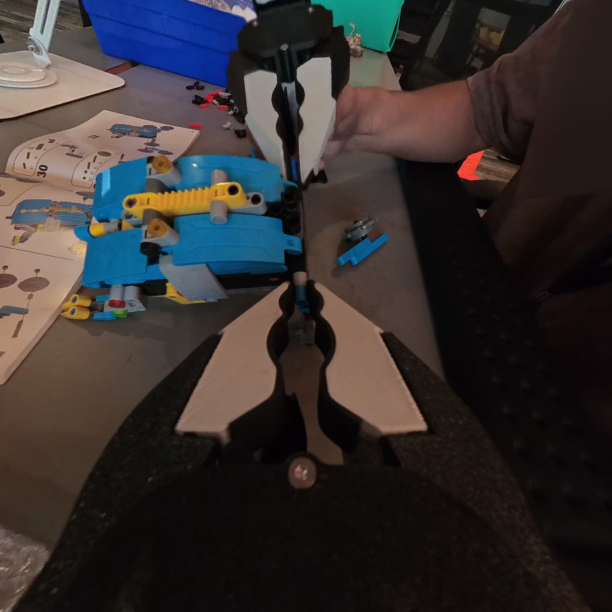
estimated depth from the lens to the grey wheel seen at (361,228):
26.1 cm
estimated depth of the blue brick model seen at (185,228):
11.8 cm
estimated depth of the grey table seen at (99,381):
15.8 cm
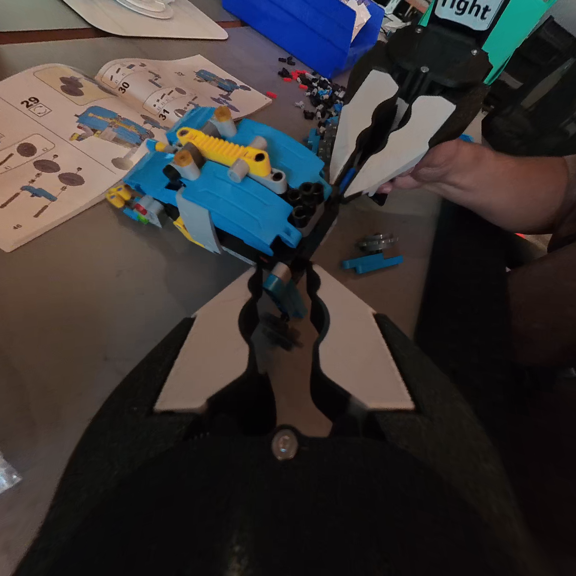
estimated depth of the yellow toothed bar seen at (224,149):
11.5 cm
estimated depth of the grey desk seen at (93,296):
15.8 cm
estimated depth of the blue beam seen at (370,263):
24.9 cm
